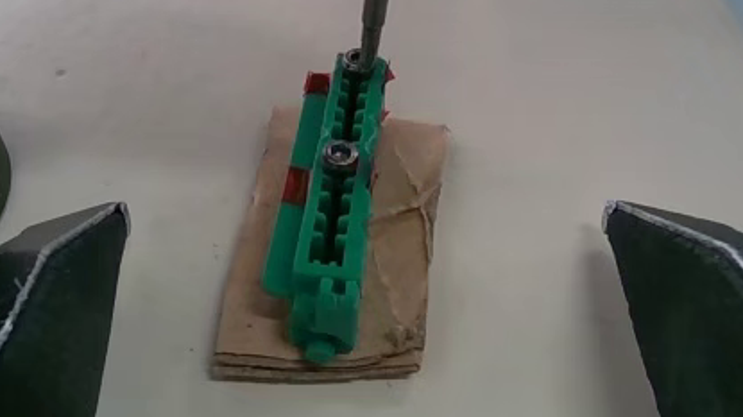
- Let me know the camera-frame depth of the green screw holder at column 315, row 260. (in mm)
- That's 90 mm.
